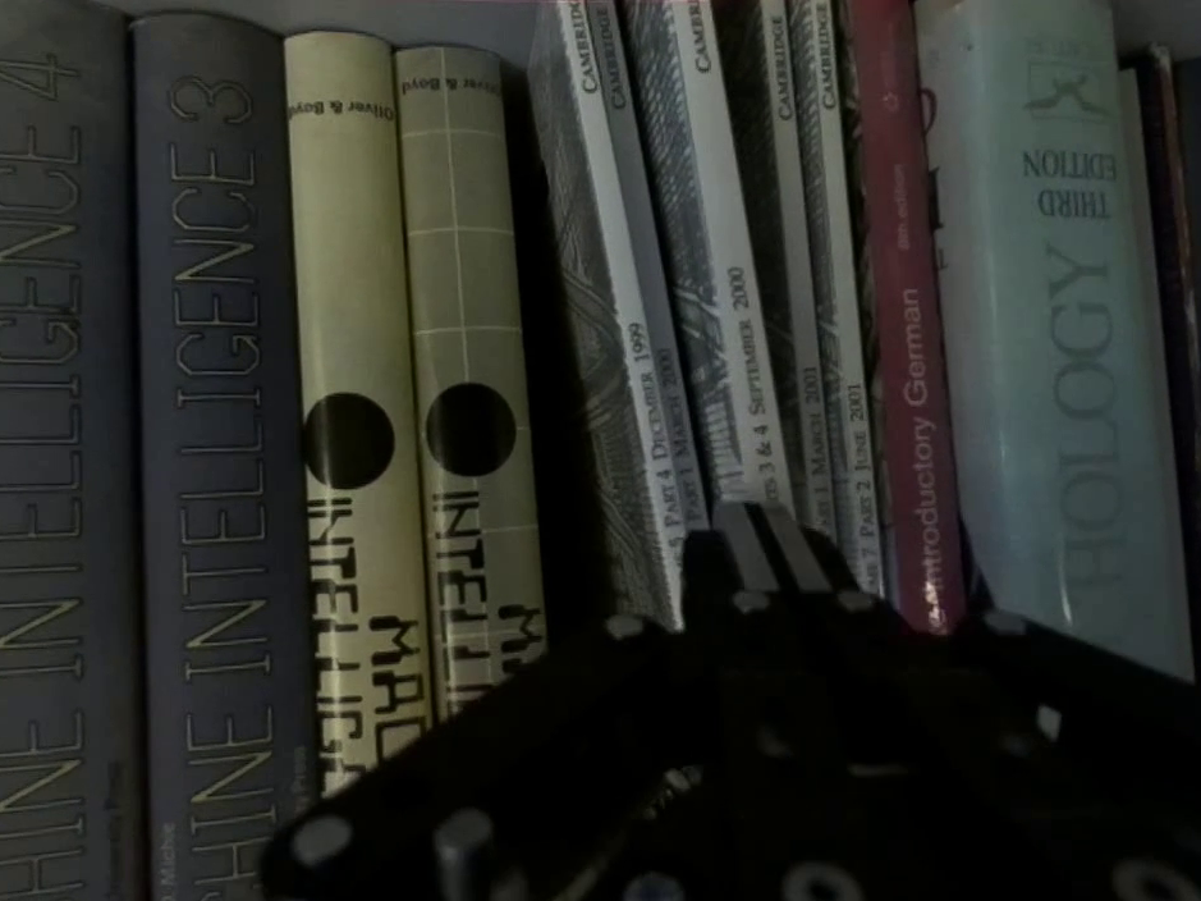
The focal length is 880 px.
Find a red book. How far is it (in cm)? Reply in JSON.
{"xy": [904, 283], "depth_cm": 19.0}
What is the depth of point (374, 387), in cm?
21.5
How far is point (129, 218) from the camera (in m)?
0.205
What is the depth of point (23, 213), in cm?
19.6
